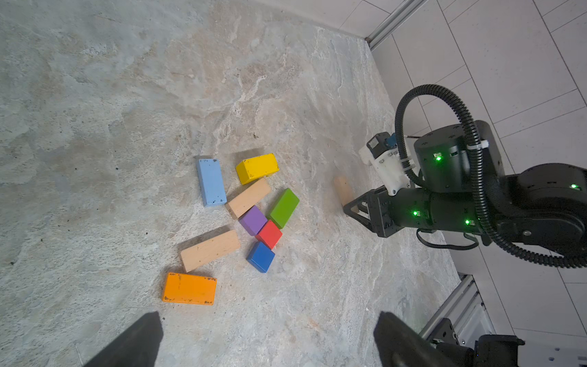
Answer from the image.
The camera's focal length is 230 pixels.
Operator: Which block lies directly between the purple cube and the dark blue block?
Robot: The red cube
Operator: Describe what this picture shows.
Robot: A group of colourful blocks lies on a mottled grey surface, with a black robot arm with green lights reaching in from the right.
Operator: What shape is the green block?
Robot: The green block is a rectangular box shape.
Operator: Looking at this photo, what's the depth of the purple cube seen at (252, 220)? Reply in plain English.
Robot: Its depth is about 32.5 cm.
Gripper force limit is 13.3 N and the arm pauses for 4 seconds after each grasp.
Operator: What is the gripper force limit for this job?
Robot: 13.3 N
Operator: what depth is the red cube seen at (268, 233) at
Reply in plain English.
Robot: 33.5 cm from the camera.
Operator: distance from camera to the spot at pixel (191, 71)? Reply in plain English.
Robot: Estimated at 35.2 cm.
